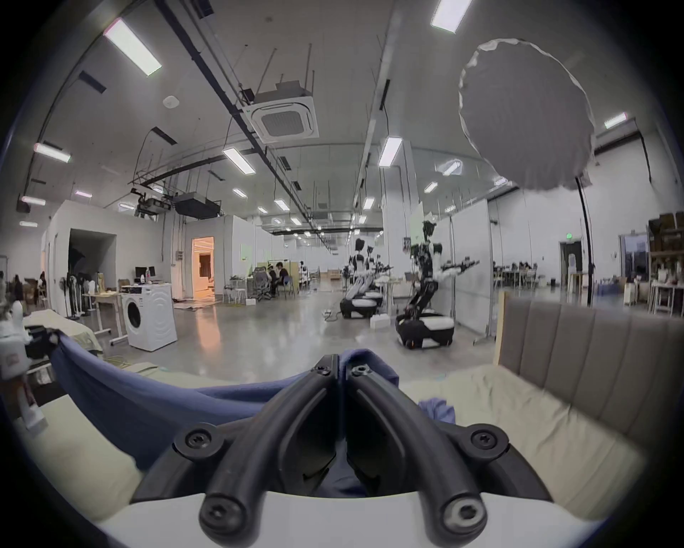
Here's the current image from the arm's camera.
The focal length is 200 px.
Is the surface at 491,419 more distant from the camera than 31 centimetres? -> Yes.
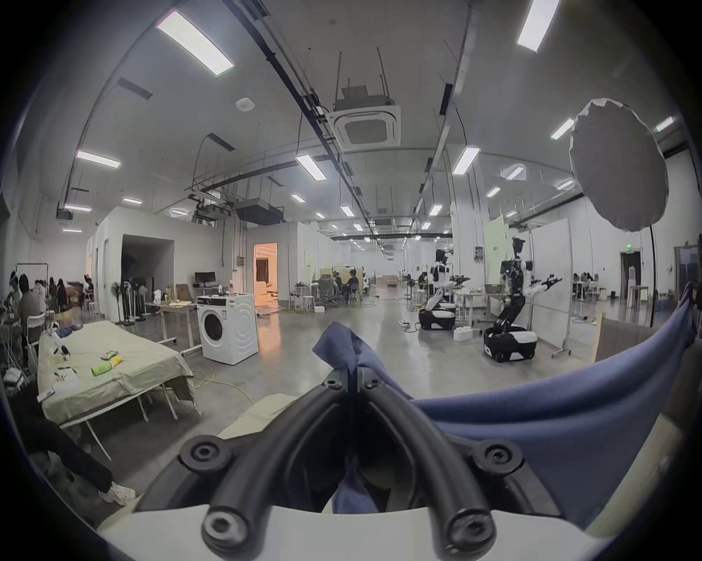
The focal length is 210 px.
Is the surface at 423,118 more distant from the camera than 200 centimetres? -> Yes.
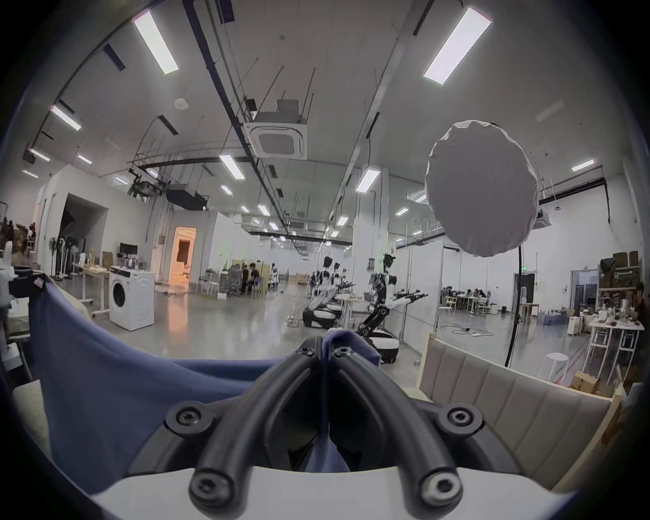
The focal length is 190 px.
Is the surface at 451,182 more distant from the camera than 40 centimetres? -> Yes.
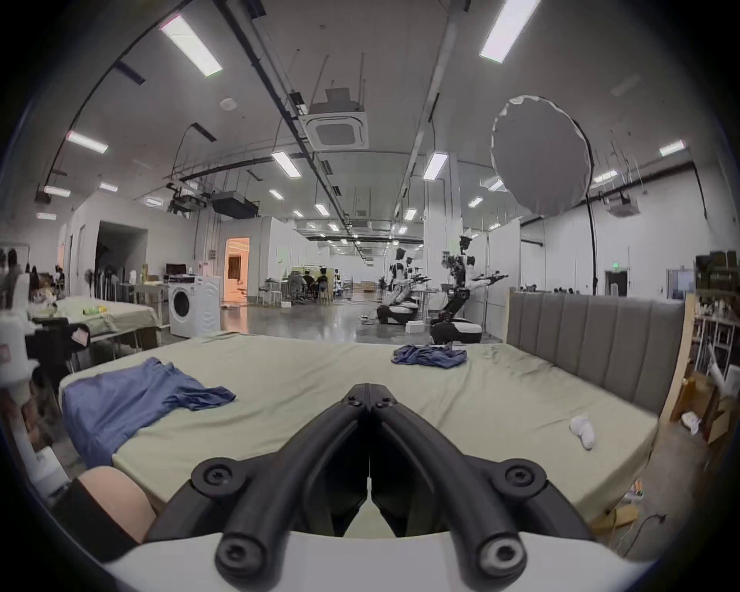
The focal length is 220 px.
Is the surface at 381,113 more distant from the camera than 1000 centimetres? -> No.
